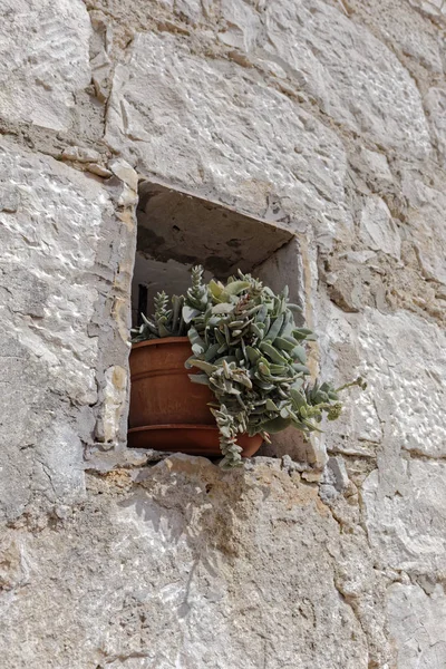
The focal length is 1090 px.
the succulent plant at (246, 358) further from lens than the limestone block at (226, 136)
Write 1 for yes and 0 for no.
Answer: 0
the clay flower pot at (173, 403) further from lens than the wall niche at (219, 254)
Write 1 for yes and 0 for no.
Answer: 0
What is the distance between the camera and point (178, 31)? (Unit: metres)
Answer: 1.953
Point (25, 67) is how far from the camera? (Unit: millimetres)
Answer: 1713
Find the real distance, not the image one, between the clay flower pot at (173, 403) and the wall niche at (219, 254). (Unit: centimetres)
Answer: 42.7
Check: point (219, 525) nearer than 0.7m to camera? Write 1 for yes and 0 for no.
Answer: 0
